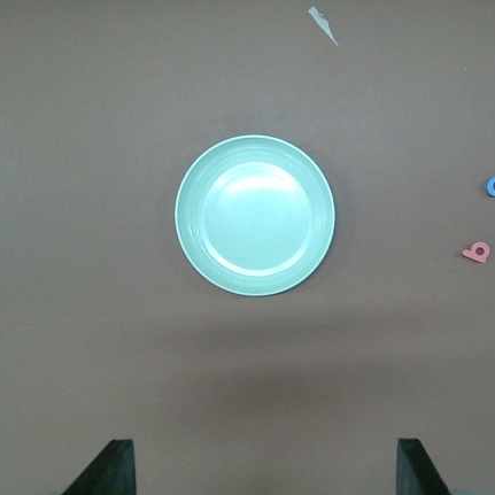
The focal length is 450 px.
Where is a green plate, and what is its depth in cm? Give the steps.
Location: (254, 211)
Endpoints: (255, 136), (255, 295)
Size in pixels = 295 - 136 = 159 px
True size ~ 19.8 cm
Depth = focal length * true size / size in pixels = 450 * 19.8 / 159 = 56.0 cm
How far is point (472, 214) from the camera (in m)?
0.576
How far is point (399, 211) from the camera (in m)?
0.576
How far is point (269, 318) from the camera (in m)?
0.594
